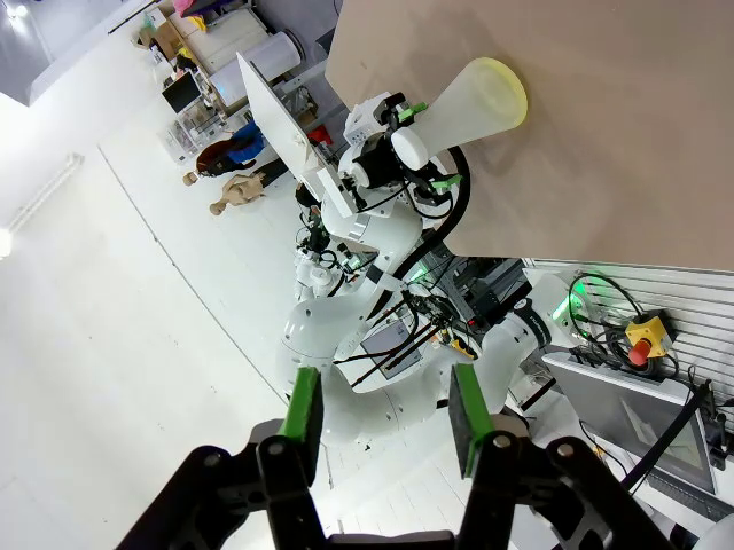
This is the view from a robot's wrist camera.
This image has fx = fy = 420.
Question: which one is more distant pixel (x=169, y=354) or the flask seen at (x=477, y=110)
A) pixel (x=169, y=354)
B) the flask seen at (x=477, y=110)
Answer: A

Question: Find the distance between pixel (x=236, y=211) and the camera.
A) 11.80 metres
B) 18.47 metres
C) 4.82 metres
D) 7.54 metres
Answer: C

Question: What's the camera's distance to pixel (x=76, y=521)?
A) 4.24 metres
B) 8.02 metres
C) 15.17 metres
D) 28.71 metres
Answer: A

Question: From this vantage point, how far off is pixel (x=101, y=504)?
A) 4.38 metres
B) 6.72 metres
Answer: A

